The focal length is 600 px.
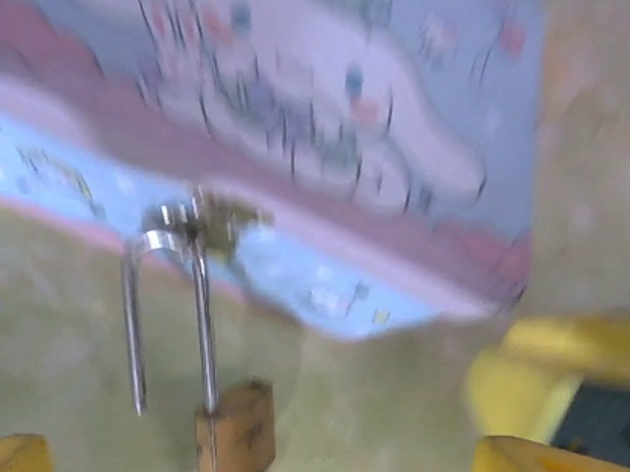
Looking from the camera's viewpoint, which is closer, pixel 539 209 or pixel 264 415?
pixel 264 415

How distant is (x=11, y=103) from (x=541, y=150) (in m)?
0.277

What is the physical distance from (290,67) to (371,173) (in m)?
0.034

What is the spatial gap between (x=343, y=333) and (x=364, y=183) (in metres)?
0.078

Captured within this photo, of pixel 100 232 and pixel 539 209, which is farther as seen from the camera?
pixel 539 209

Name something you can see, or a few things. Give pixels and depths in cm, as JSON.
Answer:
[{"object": "cartoon tin", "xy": [268, 108], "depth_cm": 14.6}, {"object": "clasp", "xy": [208, 217], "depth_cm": 15.3}]

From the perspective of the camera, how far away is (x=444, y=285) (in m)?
0.159

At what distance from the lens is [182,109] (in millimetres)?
133

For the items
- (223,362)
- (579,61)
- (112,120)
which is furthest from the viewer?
(579,61)

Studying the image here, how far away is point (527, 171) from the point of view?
0.627 feet

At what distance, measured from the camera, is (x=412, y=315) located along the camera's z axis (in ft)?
0.601

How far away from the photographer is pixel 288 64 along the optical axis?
0.503 feet

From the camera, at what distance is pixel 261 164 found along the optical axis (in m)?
0.139

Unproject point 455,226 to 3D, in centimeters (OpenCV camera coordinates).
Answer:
(3.8, -0.3, 16.7)

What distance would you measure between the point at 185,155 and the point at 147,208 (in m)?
0.034

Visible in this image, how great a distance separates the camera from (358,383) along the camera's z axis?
22.4 centimetres

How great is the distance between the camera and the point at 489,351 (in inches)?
7.11

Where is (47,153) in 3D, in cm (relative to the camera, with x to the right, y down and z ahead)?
(-6.5, -2.0, 13.9)
